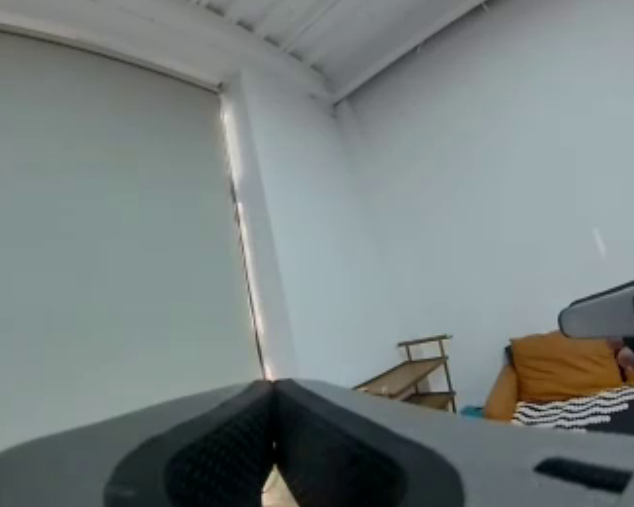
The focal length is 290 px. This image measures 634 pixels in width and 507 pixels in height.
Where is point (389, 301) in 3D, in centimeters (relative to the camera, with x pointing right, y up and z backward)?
(51.5, -34.0, -208.4)

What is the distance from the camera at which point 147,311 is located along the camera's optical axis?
1.012 m

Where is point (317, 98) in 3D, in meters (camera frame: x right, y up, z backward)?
(0.026, 1.275, -2.237)

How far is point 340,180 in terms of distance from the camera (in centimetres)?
208.0

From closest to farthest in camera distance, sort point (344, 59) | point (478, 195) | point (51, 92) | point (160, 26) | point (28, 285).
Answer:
1. point (28, 285)
2. point (51, 92)
3. point (160, 26)
4. point (478, 195)
5. point (344, 59)

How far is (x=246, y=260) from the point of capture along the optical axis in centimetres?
147.9

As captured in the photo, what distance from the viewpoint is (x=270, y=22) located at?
161.6 cm

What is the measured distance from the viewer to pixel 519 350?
1.485 metres

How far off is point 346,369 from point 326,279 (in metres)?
0.486

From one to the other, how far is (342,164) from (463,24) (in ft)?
4.715

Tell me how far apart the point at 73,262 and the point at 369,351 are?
1570 millimetres

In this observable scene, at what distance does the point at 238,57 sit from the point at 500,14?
1881mm

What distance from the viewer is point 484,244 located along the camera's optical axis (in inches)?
69.19

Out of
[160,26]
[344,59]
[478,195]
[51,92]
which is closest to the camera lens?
[51,92]

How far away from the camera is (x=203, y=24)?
1.300 meters

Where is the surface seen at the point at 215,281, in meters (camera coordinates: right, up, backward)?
(-0.467, -0.136, -1.302)

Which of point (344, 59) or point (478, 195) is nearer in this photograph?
point (478, 195)

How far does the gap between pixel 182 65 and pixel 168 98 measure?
27.3 centimetres

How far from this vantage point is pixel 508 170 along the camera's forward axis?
65.61 inches

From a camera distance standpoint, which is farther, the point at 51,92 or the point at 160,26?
the point at 160,26

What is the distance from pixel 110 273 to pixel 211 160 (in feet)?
2.744

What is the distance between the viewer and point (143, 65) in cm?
125.7

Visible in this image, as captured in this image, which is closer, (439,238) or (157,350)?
(157,350)
